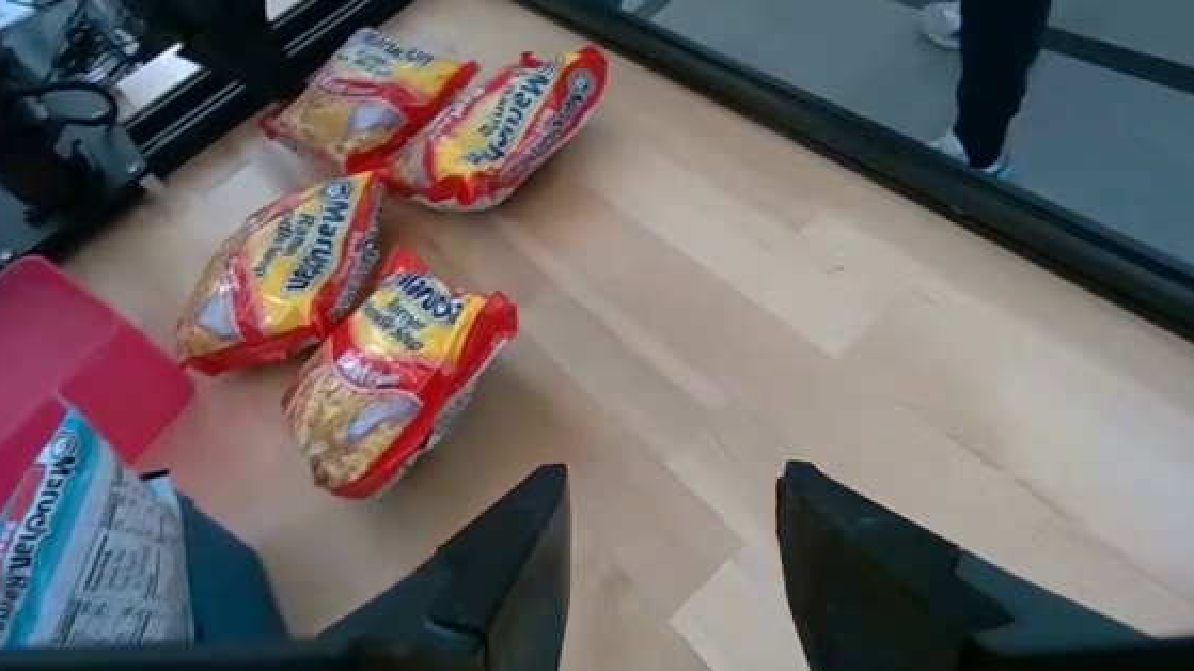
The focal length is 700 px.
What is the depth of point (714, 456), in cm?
32.0
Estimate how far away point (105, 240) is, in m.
0.528
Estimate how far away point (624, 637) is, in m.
0.288
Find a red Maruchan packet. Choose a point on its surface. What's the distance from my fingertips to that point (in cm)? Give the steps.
Where the fingertips would meet: pixel (686, 501), depth: about 10.9 cm
Red Maruchan packet: pixel (490, 139), depth: about 40.0 cm
Forward = object depth - fingertip depth = 40.0 - 10.9 = 29.1 cm
Right of the fingertips: about -8.5 cm
Down from the fingertips: about -15.9 cm
Straight-line distance = sqrt(forward^2 + right^2 + down^2) = sqrt(29.1^2 + (-8.5)^2 + (-15.9)^2) = 34.2 cm
